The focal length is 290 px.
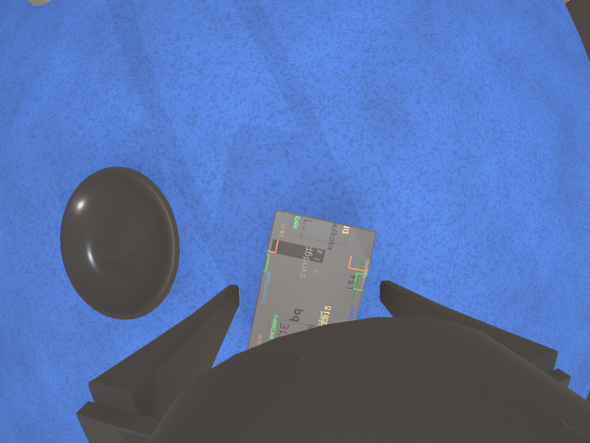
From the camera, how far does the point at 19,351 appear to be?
167mm

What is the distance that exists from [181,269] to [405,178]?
153mm

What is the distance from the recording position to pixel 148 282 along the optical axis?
164mm

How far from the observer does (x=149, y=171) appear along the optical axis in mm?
170

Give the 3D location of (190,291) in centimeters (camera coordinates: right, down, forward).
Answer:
(-6.6, 4.4, 17.0)

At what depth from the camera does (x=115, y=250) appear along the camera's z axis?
6.51 inches

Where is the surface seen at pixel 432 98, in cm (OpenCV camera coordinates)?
(9.6, -8.6, 17.3)

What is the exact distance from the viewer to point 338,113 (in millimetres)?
172

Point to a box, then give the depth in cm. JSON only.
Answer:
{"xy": [310, 275], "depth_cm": 14.5}

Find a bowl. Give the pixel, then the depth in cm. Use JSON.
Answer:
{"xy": [120, 243], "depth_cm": 16.5}

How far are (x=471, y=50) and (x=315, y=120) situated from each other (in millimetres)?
150

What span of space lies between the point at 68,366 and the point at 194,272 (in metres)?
0.157

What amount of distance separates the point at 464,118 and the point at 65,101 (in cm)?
30.8

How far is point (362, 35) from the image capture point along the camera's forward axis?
17.2 cm

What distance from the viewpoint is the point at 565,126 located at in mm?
175

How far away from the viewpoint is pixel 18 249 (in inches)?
6.59
